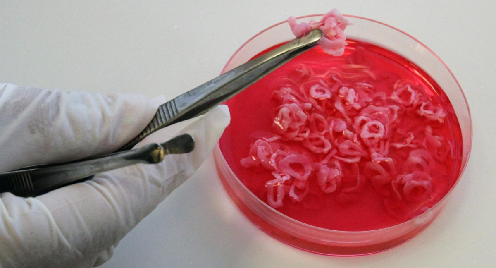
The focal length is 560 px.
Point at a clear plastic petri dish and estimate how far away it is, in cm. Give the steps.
Location: (331, 235)
Endpoints: (273, 237), (424, 46)
Size in the image = √((424 − 273)² + (237 − 46)²) = 243 px
True size ≈ 8.6 cm
Distance from the camera = focal length × true size ÷ size in the image = 560 × 8.6 ÷ 243 = 19.8 cm
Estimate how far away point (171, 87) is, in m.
0.23
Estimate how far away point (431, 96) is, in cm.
22.8
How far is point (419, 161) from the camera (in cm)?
20.9
